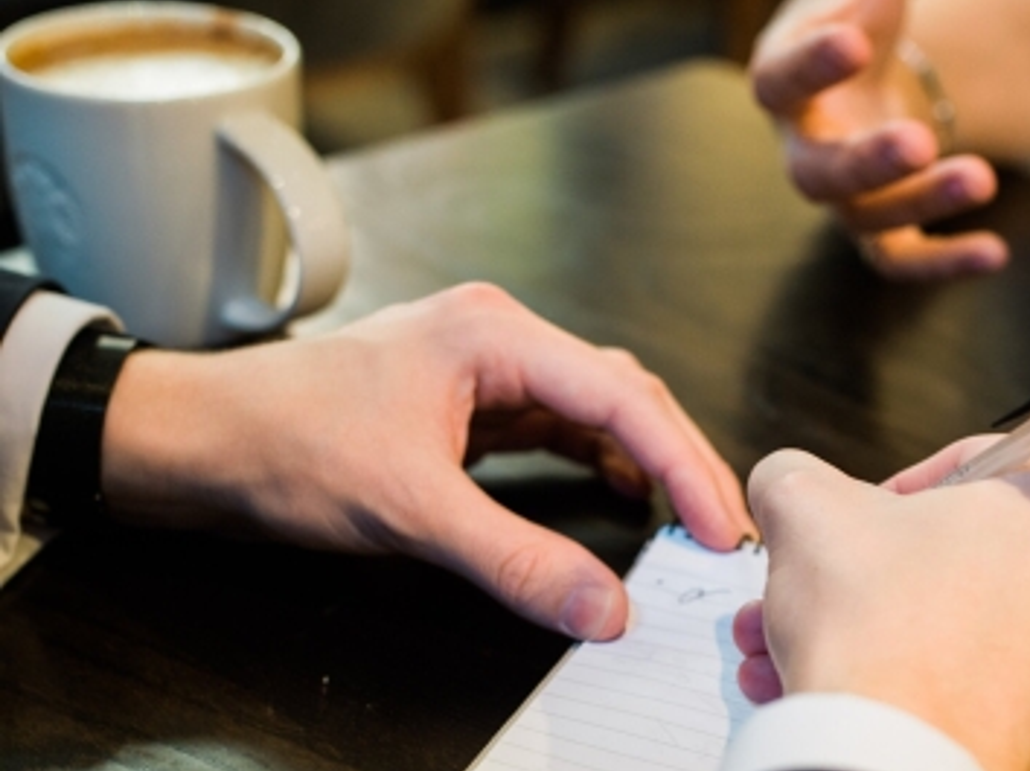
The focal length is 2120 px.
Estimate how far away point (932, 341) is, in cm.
75.8
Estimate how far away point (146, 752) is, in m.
0.543
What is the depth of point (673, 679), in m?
0.559
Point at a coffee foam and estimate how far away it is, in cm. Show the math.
Position in the image: (146, 62)
Opposite edges: (13, 62), (277, 59)
Size in the image = √((277 − 13)² + (62 − 59)²) = 264 px
Real size ≈ 9.1 cm
Depth = focal length × real size / size in the image = 2120 × 9.1 / 264 = 73.1 cm
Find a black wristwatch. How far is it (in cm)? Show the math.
Position in the image: (77, 429)
Opposite edges: (50, 525), (103, 327)
Size in the image = √((103 − 50)² + (525 − 327)²) = 205 px
Real size ≈ 5.9 cm
Depth = focal length × real size / size in the image = 2120 × 5.9 / 205 = 61.0 cm
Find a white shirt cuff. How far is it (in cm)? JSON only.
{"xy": [880, 763], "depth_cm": 45.9}
